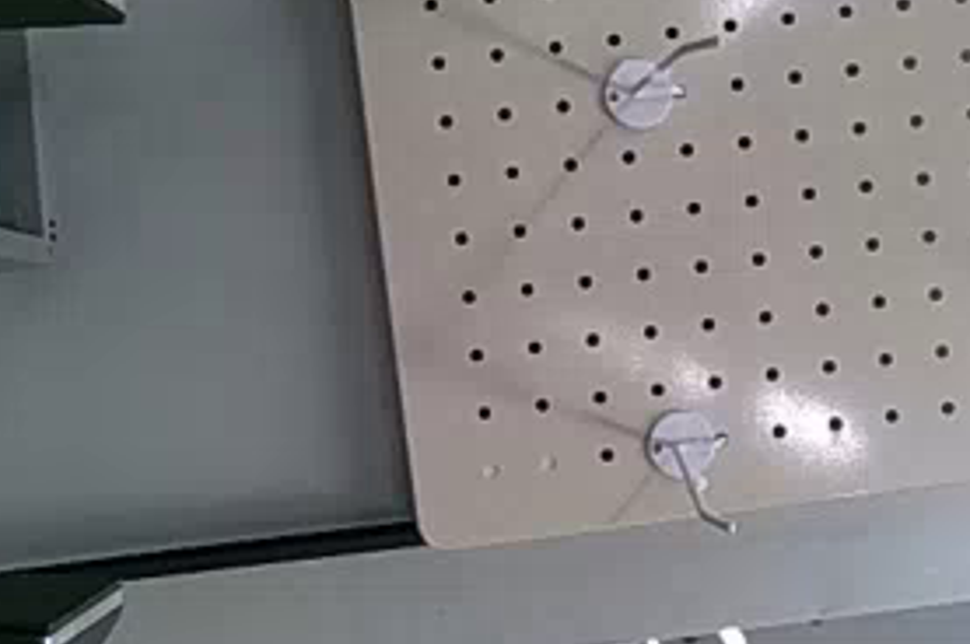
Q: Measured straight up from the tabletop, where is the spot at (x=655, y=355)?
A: approx. 28 millimetres
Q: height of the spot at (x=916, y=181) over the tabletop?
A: approx. 28 millimetres
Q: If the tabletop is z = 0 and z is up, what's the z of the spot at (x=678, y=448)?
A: approx. 30 millimetres
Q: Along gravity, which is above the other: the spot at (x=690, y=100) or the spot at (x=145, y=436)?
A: the spot at (x=690, y=100)
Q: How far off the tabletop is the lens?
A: approx. 406 millimetres
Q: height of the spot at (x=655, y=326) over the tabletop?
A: approx. 28 millimetres
